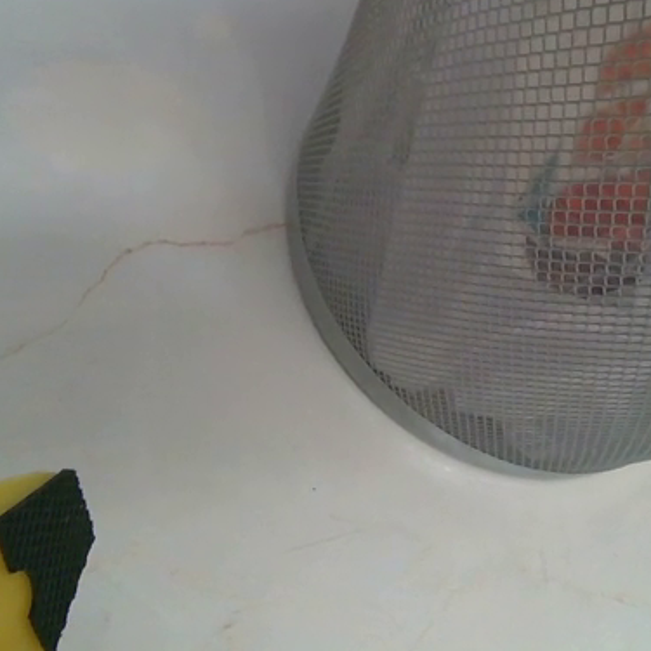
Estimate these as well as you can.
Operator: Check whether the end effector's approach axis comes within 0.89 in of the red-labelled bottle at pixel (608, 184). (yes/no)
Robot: no
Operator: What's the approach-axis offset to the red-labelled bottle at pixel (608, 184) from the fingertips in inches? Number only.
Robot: 2.6
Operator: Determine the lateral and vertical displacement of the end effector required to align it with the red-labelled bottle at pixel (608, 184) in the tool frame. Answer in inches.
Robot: 1.6 right and 0.9 up
